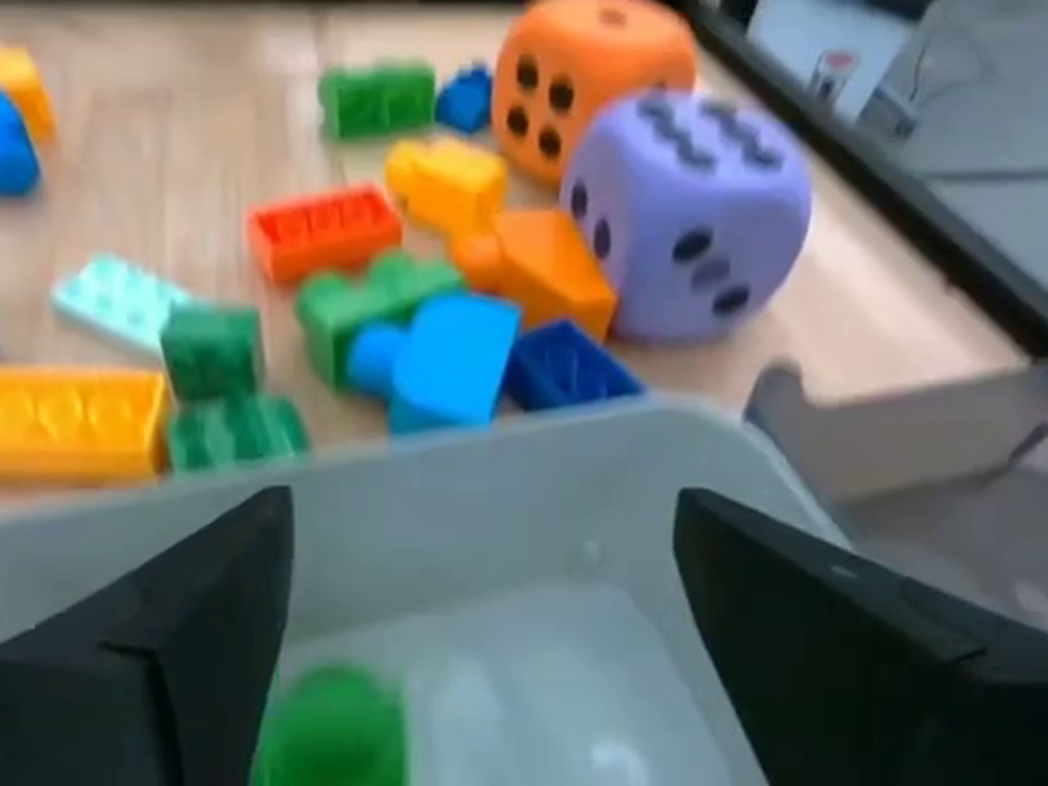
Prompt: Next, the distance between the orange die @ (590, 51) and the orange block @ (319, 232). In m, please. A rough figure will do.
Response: The distance separating the orange die @ (590, 51) and the orange block @ (319, 232) is roughly 0.16 m.

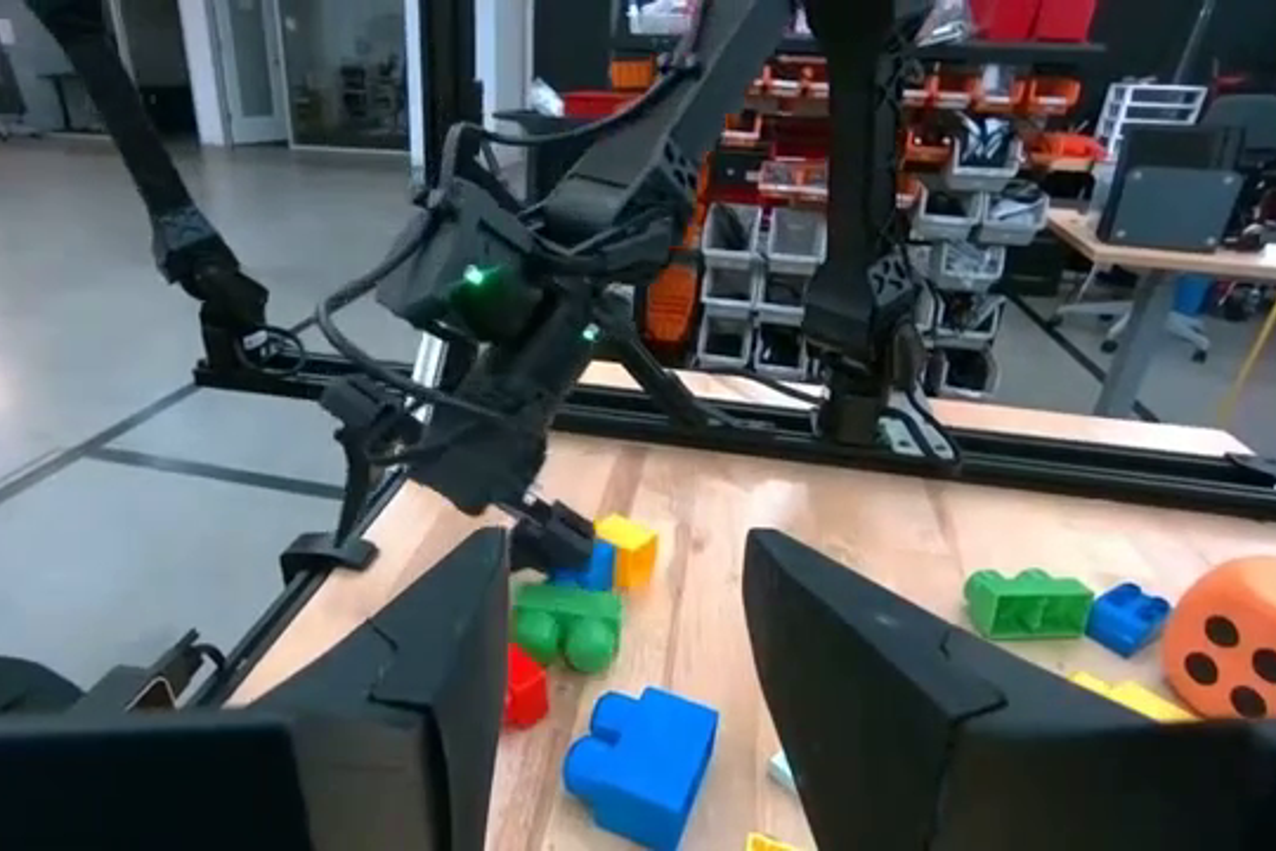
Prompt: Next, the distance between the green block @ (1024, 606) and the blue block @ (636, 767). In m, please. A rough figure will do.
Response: The distance separating the green block @ (1024, 606) and the blue block @ (636, 767) is roughly 0.28 m.

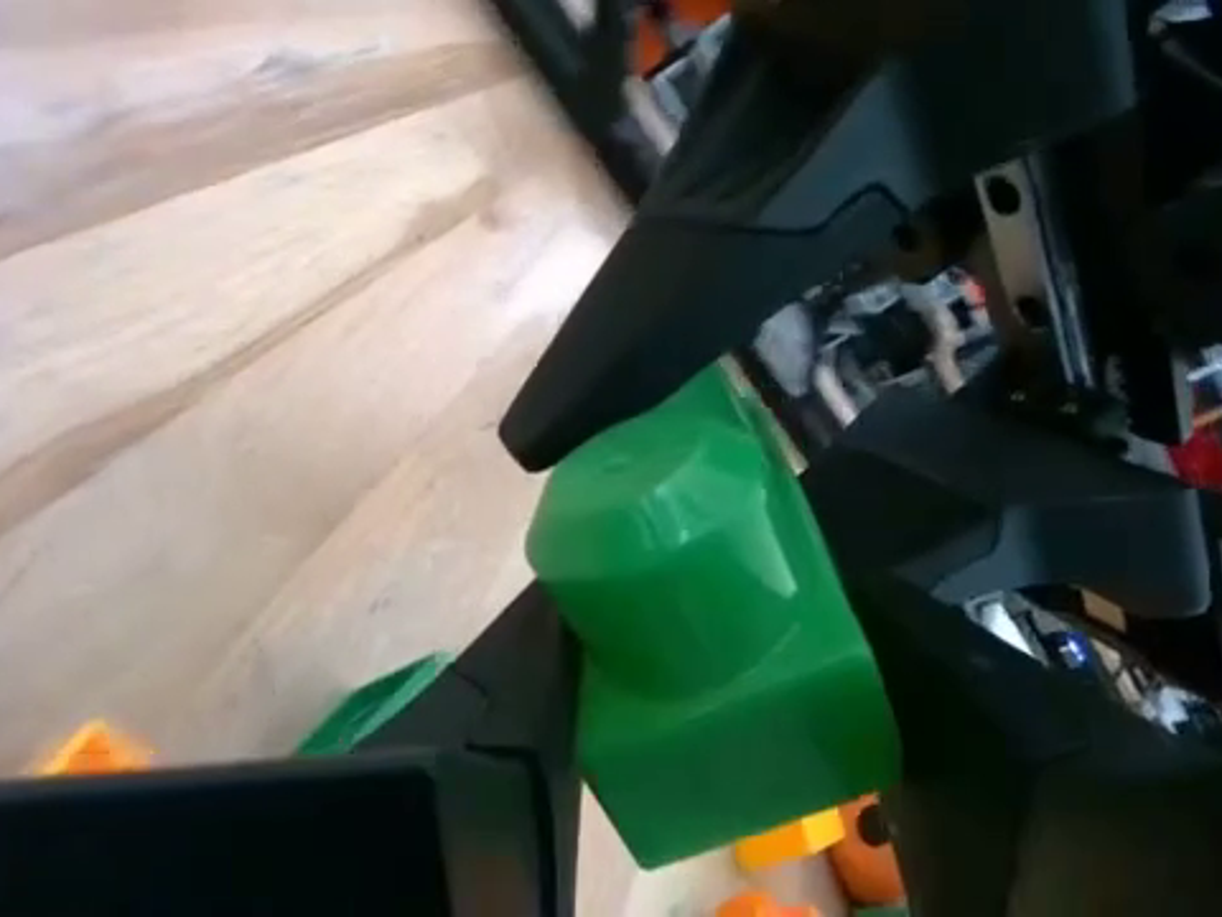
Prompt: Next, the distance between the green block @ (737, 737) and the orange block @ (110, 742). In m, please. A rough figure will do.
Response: The distance separating the green block @ (737, 737) and the orange block @ (110, 742) is roughly 0.11 m.

